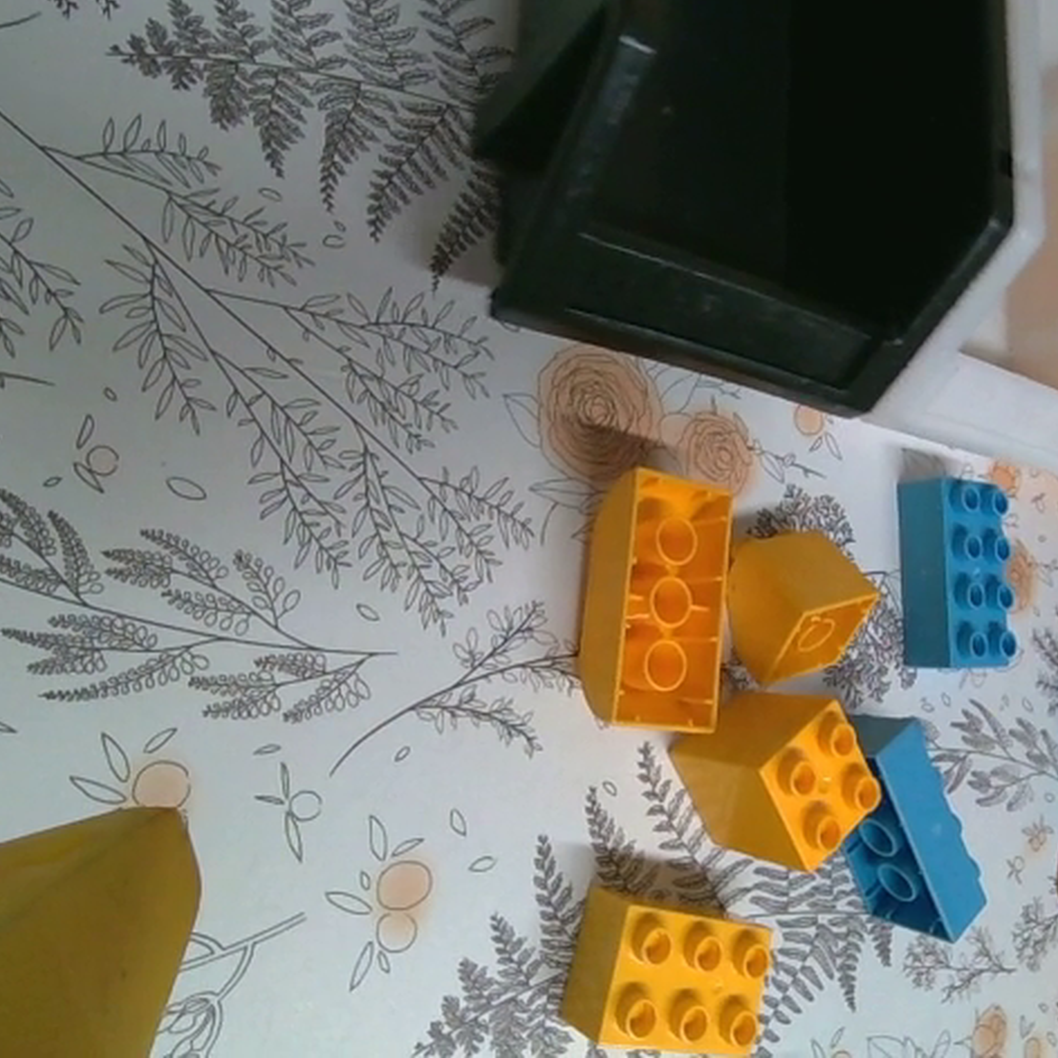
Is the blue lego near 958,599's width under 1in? nope
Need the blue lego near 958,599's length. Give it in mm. 61mm end to end.
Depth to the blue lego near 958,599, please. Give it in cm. Depth: 28.4cm.
